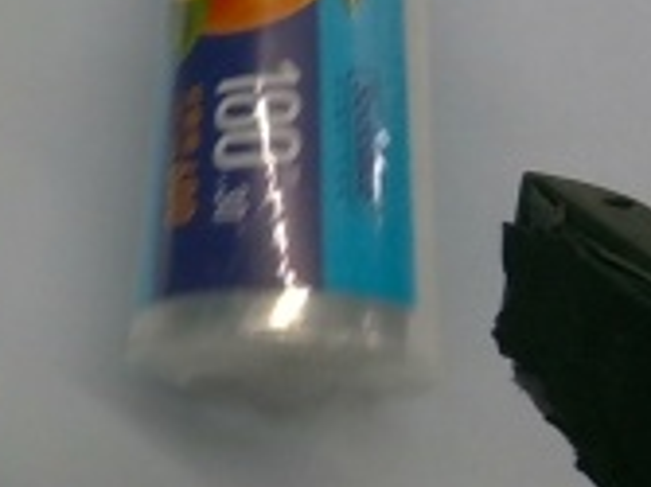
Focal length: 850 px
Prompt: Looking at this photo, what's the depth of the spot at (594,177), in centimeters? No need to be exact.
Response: 23cm.

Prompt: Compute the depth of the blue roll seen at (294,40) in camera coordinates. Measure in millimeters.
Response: 168mm.

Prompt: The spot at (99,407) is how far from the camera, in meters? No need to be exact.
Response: 0.19m.

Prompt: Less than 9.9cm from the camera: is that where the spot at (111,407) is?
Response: No.

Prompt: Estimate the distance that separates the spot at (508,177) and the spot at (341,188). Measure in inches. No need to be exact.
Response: 3in.

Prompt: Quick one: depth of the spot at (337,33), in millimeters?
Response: 170mm.

